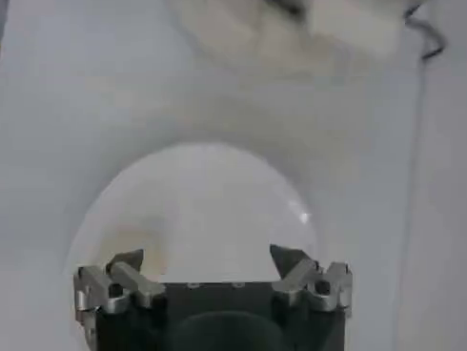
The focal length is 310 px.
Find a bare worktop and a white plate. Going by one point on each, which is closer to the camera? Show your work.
Bare worktop: pixel (30, 143), depth ≈ 33.7 cm
White plate: pixel (192, 206), depth ≈ 37.9 cm
Comparison: 33.7 < 37.9
Closer to the camera: bare worktop
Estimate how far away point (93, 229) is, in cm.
33.5
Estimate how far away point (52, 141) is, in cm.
34.3
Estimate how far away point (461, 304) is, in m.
0.496
